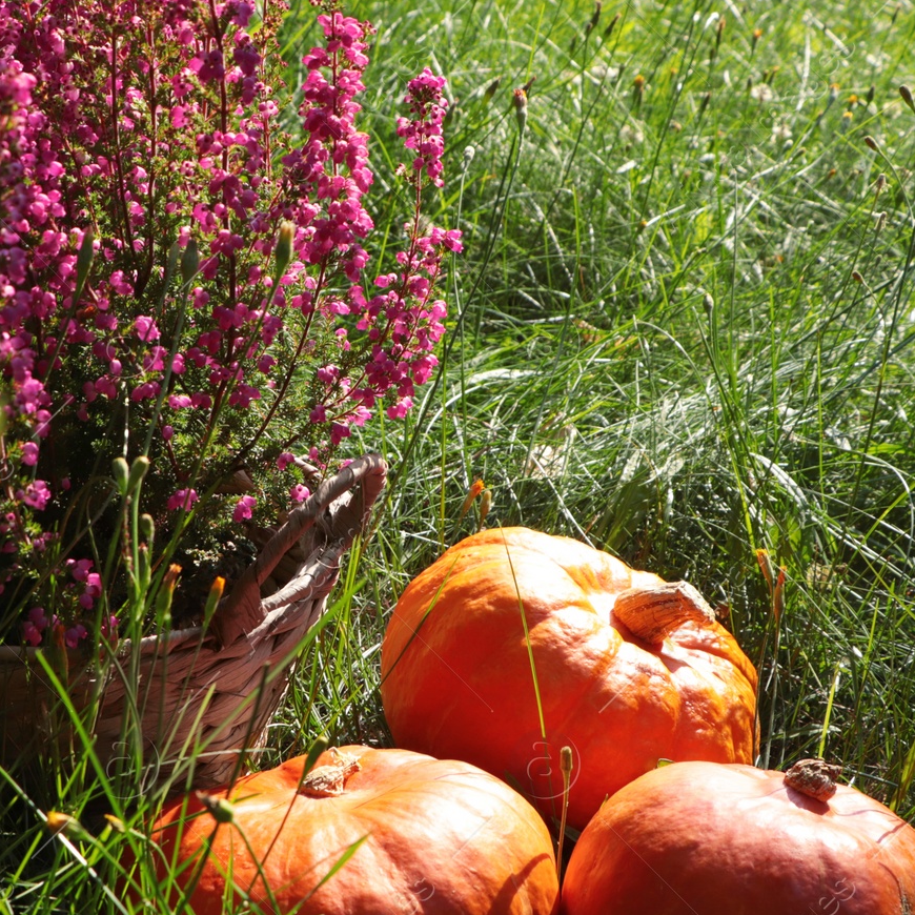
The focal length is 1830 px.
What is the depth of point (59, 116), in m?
0.782
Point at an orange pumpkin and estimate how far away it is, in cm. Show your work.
Location: (390, 883)
Opposite edges: (155, 839), (555, 907)
Apparent size = sqrt((555 - 155)^2 + (907 - 839)^2) = 406 px
True size: about 18.0 cm
Distance from the camera = focal length * true size / apparent size = 1830 * 18.0 / 406 = 81.1 cm
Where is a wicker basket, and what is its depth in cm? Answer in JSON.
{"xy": [15, 690], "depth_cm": 77.8}
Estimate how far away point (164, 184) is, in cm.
80.9
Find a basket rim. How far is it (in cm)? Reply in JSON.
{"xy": [227, 626], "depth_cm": 78.5}
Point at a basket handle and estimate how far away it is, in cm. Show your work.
Location: (284, 539)
Opposite edges: (212, 632), (379, 454)
Apparent size = sqrt((379 - 212)^2 + (632 - 454)^2) = 244 px
True size: about 10.5 cm
Distance from the camera = focal length * true size / apparent size = 1830 * 10.5 / 244 = 78.8 cm
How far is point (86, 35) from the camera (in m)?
0.777
